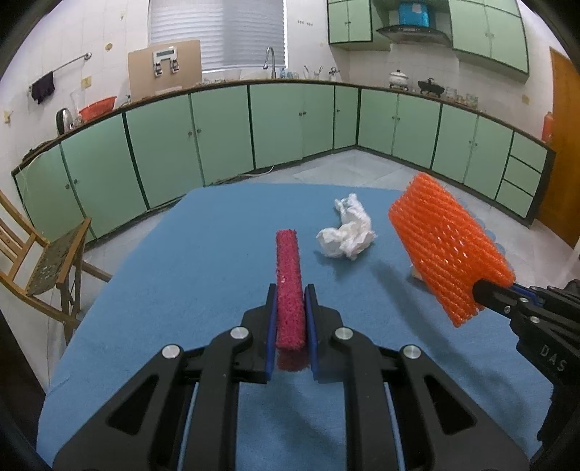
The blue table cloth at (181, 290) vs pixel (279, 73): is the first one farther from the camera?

No.

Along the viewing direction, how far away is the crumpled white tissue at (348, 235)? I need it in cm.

Approx. 22.6cm.

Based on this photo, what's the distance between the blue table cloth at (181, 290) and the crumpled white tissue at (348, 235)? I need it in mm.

Approx. 188mm.

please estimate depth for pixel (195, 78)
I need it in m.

Approx. 1.206m.

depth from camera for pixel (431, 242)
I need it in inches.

Approx. 6.4in.

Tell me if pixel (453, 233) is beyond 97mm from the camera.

Yes.

